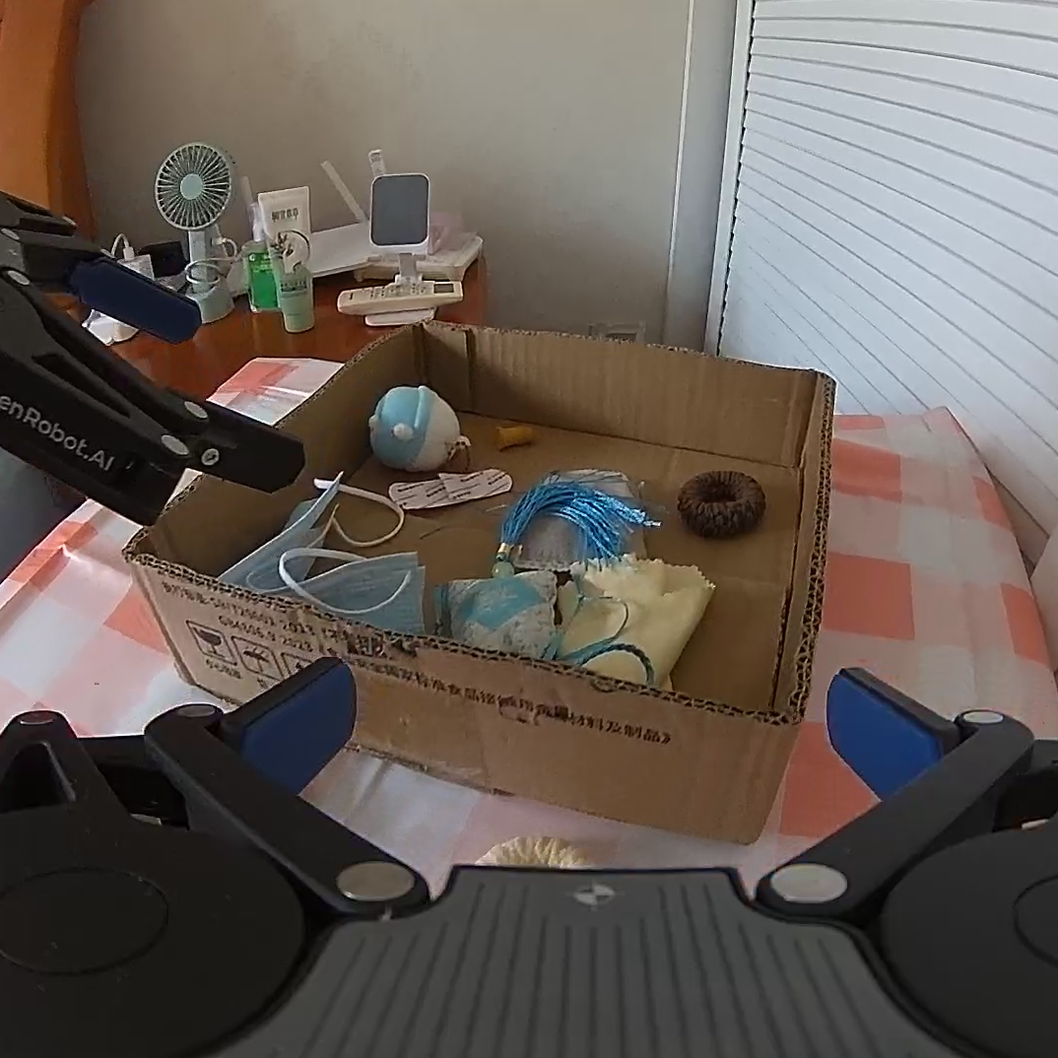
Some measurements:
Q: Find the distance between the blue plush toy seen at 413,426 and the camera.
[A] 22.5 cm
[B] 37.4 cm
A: B
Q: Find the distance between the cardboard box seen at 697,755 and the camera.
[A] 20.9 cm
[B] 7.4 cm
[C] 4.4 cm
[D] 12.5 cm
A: A
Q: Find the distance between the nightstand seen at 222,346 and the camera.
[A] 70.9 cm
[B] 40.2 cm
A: A
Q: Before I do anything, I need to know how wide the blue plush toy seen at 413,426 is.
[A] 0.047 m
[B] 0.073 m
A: A
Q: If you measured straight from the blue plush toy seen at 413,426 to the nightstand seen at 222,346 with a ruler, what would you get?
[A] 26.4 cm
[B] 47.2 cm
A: B
